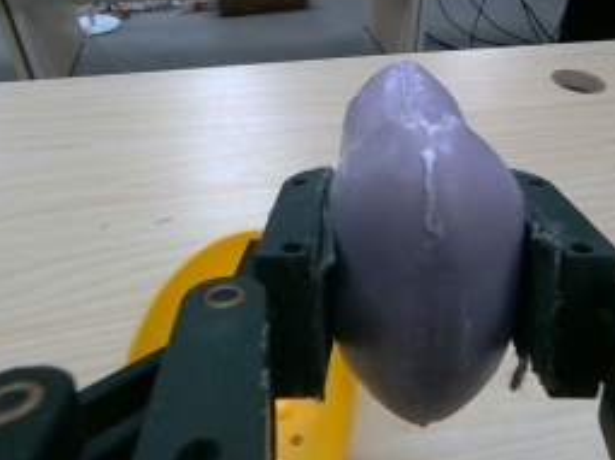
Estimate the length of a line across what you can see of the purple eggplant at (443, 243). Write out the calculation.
Physical size ≈ 3.0 cm
Edge pixels: (336, 243), (522, 243)
Apparent size = 522 − 336 = 186 px
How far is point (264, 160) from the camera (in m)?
0.363
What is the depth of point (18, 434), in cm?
4.9
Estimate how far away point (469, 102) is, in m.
0.452
